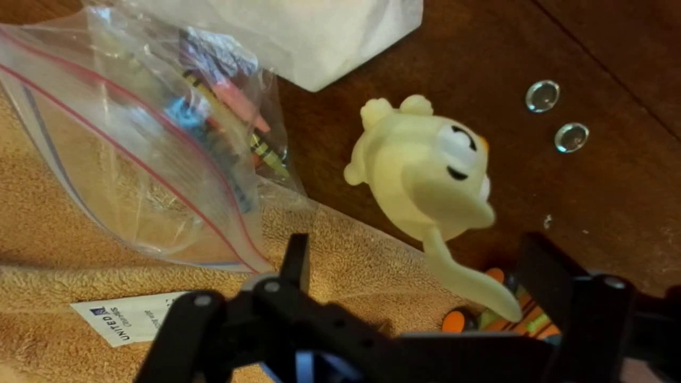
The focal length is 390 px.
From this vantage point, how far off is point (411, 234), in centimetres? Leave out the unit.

16.8

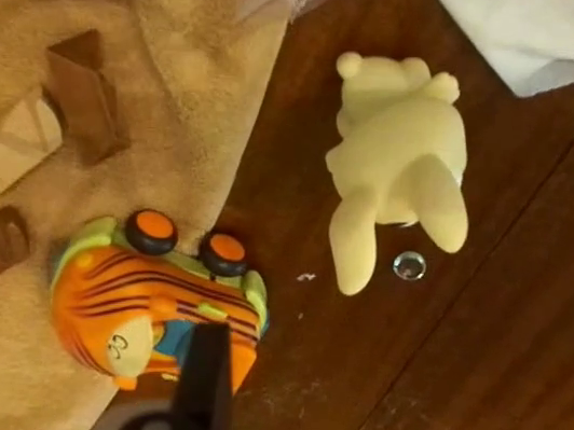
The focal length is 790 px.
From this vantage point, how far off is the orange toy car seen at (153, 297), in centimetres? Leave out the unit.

41.5

